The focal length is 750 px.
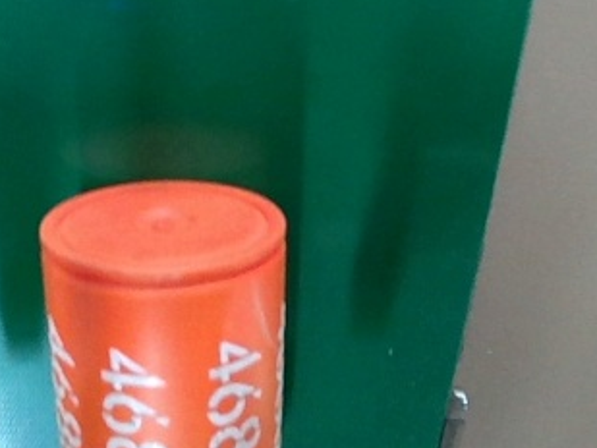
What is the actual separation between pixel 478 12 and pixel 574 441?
201 millimetres

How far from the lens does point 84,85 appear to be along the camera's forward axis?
143 mm

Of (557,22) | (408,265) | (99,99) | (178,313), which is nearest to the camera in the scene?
(178,313)

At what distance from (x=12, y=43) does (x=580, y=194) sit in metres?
0.186

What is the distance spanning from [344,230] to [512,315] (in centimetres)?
12.4

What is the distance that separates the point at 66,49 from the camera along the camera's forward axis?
5.49 inches

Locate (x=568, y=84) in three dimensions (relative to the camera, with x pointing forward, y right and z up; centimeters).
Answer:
(23.7, 8.1, 4.3)

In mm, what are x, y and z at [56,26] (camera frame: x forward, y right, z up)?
(137, -46, 38)

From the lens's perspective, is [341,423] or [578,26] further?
[578,26]

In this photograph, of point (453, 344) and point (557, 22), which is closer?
point (453, 344)

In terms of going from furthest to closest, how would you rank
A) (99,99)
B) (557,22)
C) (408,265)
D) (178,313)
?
1. (557,22)
2. (408,265)
3. (99,99)
4. (178,313)

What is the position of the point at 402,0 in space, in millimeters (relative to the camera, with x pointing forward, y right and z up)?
(146, 20, 43)

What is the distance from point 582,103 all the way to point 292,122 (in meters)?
0.125

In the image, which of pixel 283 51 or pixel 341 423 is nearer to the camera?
pixel 283 51

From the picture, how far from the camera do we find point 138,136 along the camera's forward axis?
0.148 metres

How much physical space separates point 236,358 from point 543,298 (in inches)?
6.49

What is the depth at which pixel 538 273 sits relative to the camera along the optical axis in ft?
0.859

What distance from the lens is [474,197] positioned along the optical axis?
0.165 m

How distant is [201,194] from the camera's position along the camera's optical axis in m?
0.147

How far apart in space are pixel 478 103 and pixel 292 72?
0.127 feet

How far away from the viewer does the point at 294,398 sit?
7.09 inches

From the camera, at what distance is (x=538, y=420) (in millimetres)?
288

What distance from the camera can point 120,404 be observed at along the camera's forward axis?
128mm
